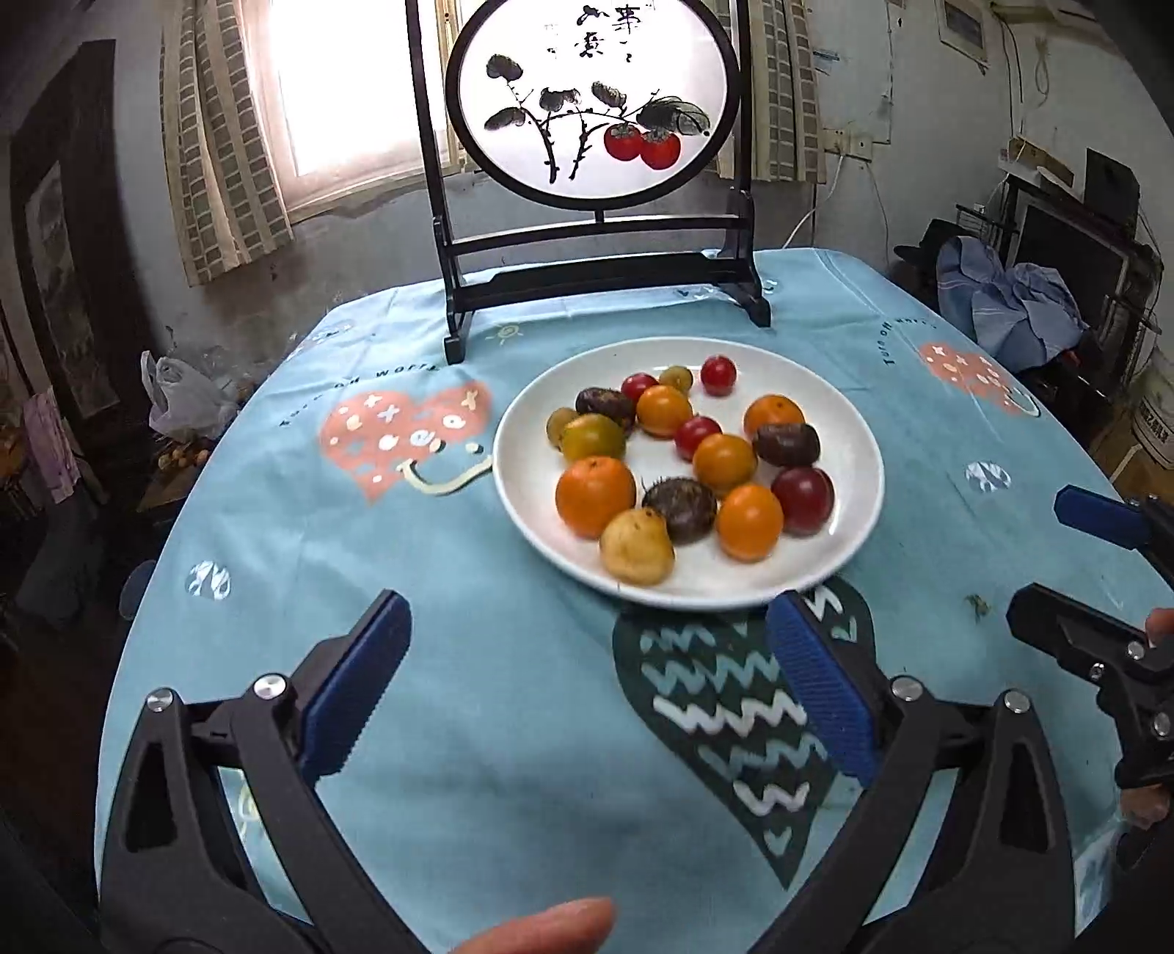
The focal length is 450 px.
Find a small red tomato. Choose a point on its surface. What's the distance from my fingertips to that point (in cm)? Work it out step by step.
Where the fingertips would meet: pixel (586, 582), depth ≈ 13.1 cm
Small red tomato: pixel (695, 428), depth ≈ 28.8 cm
Forward = object depth - fingertip depth = 28.8 - 13.1 = 15.7 cm
Right of the fingertips ≈ 7.1 cm
Down from the fingertips ≈ -5.8 cm
Straight-line distance = √(forward² + right² + down²) = √(15.7² + 7.1² + (-5.8)²) = 18.2 cm
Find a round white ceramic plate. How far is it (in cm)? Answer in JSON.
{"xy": [706, 581], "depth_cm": 23.0}
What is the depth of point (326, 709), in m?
0.064
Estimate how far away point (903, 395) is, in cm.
33.7
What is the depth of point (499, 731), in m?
0.184
